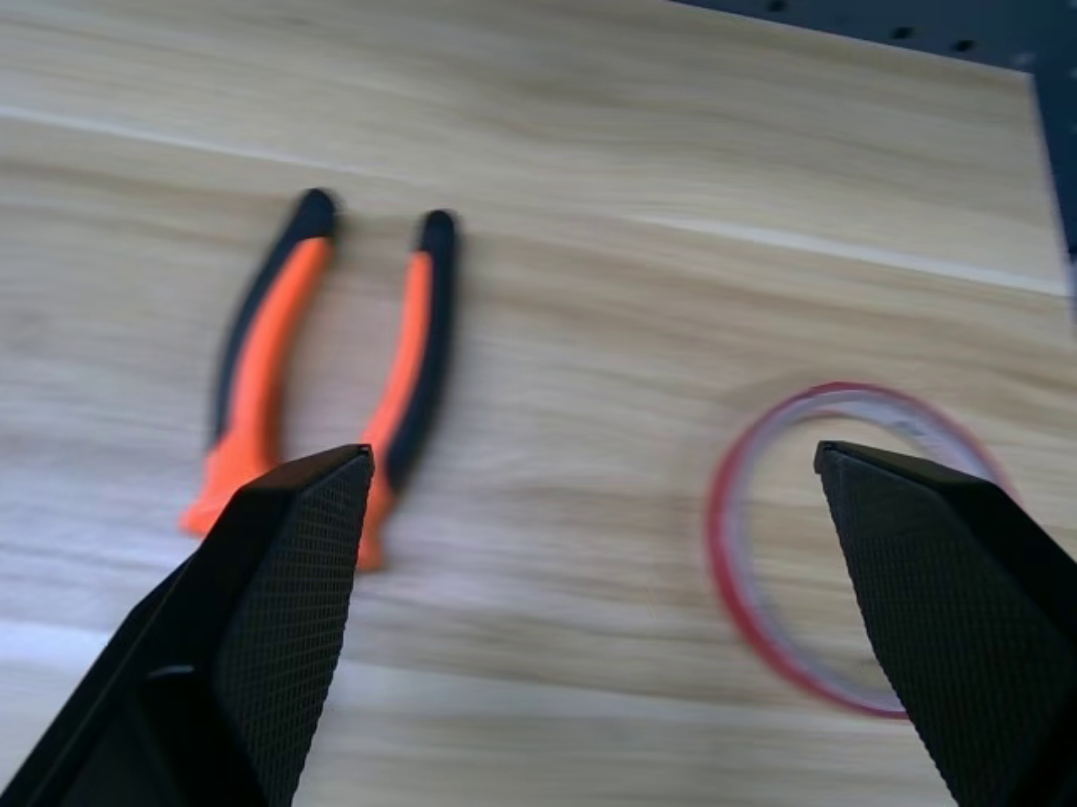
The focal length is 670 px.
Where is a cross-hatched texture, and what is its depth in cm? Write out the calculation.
Position in the image: (981, 671)
Edges: (873, 467), (1036, 766)
Size in the image = √((1036 − 873)² + (766 − 467)²) = 341 px
Real size ≈ 3.7 cm
Distance from the camera = focal length × real size ÷ size in the image = 670 × 3.7 ÷ 341 = 7.3 cm
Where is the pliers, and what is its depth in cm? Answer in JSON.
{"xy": [244, 446], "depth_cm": 15.3}
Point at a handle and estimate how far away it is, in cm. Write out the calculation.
Position in the image: (401, 421)
Edges: (388, 386), (438, 400)
Size in the image = √((438 − 388)² + (400 − 386)²) = 52 px
Real size ≈ 1.3 cm
Distance from the camera = focal length × real size ÷ size in the image = 670 × 1.3 ÷ 52 = 16.8 cm
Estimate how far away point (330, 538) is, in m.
0.085
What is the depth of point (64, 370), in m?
0.170
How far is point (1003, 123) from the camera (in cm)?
25.6
